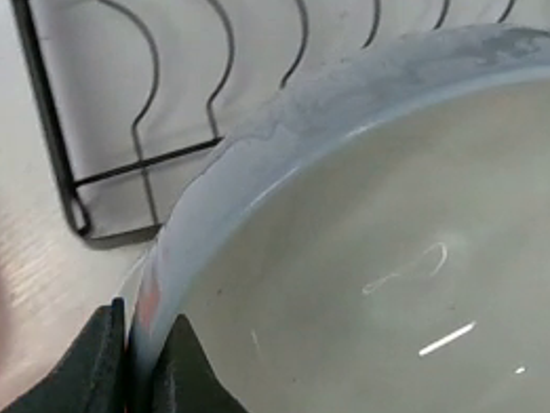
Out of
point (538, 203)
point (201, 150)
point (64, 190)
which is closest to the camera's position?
point (538, 203)

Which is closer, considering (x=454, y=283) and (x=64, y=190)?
(x=454, y=283)

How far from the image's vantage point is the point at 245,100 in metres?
0.388

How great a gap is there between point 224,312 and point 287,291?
0.016 meters

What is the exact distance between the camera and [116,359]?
0.115 metres

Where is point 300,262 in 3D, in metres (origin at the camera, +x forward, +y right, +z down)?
(0.173, 0.005, 0.012)

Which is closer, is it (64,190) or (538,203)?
(538,203)

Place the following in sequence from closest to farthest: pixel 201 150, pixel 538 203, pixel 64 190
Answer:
pixel 538 203 < pixel 64 190 < pixel 201 150

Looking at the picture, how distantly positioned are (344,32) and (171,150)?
0.099 m

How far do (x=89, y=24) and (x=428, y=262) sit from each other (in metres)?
0.252

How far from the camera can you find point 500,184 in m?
0.171

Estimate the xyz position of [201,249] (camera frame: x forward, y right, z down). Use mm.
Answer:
(118, -11, 6)

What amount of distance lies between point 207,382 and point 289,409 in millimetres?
79

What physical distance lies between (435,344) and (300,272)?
36 mm

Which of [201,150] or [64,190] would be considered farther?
[201,150]

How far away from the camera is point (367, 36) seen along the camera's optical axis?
1.306 ft

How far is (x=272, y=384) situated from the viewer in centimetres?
17.8

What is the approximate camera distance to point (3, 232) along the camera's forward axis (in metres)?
0.379

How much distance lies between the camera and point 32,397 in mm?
97

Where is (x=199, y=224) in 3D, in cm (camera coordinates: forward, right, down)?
(12.1, -1.1, 0.3)

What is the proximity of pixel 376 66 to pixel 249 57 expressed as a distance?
0.883 ft

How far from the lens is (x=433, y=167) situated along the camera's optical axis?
0.547ft

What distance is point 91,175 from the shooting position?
0.380 m
